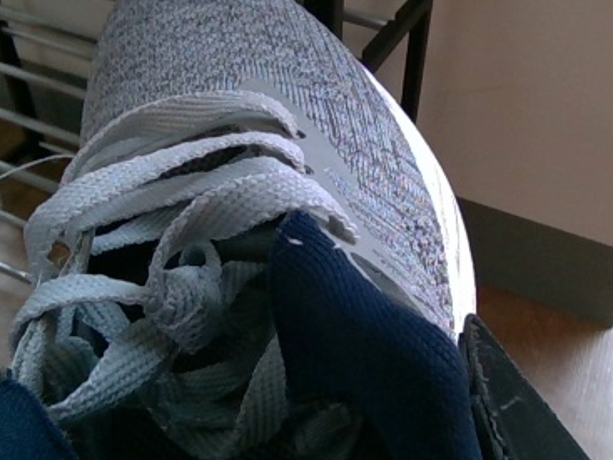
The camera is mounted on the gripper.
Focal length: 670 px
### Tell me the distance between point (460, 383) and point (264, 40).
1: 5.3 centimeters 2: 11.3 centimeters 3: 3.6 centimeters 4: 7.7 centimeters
2

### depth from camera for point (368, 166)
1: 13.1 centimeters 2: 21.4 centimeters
1

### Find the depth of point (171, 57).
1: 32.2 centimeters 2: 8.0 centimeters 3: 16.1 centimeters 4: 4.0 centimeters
3

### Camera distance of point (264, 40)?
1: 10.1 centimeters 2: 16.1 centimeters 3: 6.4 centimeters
2

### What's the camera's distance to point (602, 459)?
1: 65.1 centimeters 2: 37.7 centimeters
1

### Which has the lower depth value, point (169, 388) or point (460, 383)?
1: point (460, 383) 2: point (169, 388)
1

